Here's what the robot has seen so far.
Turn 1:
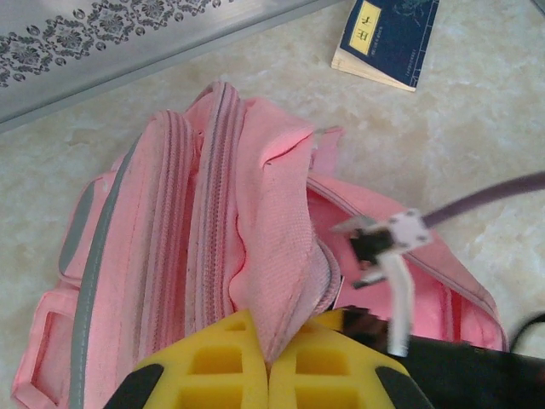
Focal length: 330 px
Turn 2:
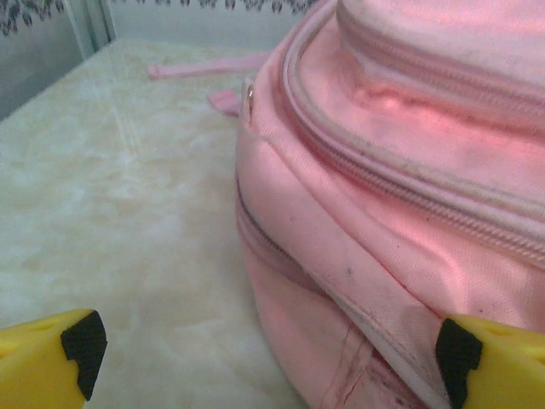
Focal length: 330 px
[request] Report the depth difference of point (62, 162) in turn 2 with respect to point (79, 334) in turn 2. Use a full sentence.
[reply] Seen from the camera, point (62, 162) in turn 2 lies further off than point (79, 334) in turn 2 by about 6.4 inches.
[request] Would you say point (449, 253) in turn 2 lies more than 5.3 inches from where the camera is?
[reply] no
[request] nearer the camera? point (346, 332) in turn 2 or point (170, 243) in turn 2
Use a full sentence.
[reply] Checking point (346, 332) in turn 2 against point (170, 243) in turn 2, the one with less depth is point (346, 332) in turn 2.
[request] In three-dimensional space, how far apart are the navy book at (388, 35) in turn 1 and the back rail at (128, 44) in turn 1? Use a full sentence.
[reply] Taking depth into account, the navy book at (388, 35) in turn 1 and the back rail at (128, 44) in turn 1 are 15.5 inches apart.
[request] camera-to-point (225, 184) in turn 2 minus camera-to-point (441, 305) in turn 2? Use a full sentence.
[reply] Along the viewing axis, point (225, 184) in turn 2 lies beyond point (441, 305) in turn 2 by 5.2 inches.
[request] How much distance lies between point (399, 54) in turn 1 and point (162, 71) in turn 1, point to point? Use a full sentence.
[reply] The real-world distance between point (399, 54) in turn 1 and point (162, 71) in turn 1 is approximately 14.4 inches.
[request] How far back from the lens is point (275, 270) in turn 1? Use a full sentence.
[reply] The distance between the camera and point (275, 270) in turn 1 comes out to 3.1 inches.
